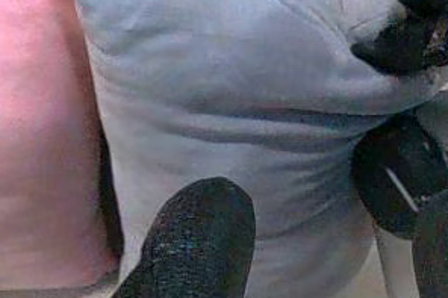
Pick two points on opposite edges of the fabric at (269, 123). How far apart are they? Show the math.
Actual size ≈ 22.9 cm
Edge pixels: (111, 155), (435, 91)
Size in the image = √((435 − 111)² + (155 − 91)²) = 330 px
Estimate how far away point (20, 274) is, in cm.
58.0
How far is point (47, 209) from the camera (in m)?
0.505
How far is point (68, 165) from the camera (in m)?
0.472
